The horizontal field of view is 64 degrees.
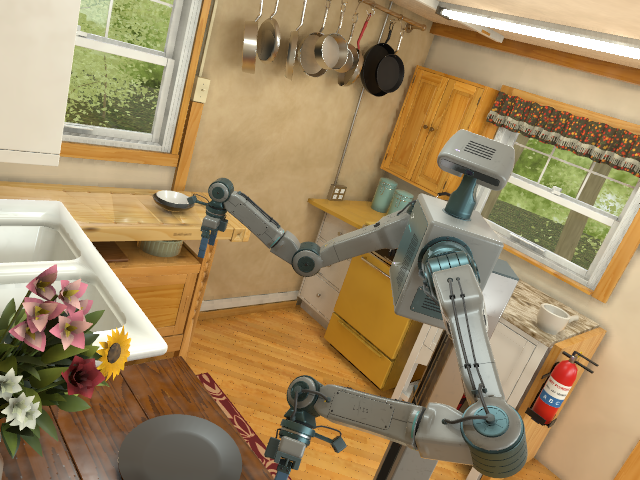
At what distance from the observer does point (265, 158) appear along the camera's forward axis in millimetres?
3081

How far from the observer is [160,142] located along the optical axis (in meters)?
2.63

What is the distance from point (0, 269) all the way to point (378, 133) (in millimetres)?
2643

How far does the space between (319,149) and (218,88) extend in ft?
2.81

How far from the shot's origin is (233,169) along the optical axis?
297.0cm

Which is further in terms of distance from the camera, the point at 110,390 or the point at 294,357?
the point at 294,357

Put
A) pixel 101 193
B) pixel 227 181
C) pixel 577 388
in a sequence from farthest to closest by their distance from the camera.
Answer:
pixel 577 388
pixel 101 193
pixel 227 181

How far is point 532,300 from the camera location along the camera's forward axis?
2.80 m

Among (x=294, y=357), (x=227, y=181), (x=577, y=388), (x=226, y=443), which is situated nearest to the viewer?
(x=226, y=443)

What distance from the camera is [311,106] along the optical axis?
10.242 feet

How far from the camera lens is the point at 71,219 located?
75.25 inches

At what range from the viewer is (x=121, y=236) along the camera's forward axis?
214.9 centimetres

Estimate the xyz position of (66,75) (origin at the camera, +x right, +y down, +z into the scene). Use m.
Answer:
(-0.368, -0.239, 0.747)

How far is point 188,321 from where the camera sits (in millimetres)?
2623

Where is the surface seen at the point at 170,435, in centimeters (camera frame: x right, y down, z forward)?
(-33.6, 43.9, 115.7)

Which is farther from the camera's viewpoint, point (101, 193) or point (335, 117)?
point (335, 117)

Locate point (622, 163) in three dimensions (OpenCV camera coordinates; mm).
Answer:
(1542, -390, 2624)

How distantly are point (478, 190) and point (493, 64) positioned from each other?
2.573ft

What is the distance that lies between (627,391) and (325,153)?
7.173 feet

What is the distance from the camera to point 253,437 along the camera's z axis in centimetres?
249.8

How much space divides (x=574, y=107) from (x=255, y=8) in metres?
1.80

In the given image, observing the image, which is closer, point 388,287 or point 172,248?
point 172,248

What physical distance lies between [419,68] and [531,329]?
1896mm
